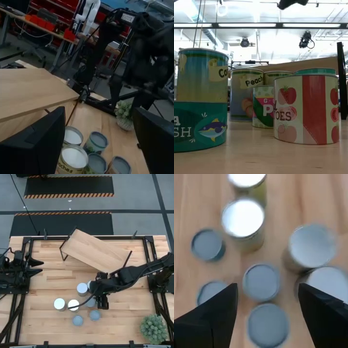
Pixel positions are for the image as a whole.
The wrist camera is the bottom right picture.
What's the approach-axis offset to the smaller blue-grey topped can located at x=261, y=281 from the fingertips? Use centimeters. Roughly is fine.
approximately 14 cm
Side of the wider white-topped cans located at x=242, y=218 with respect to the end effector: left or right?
left
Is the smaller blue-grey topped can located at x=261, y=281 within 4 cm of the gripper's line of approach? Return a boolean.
false
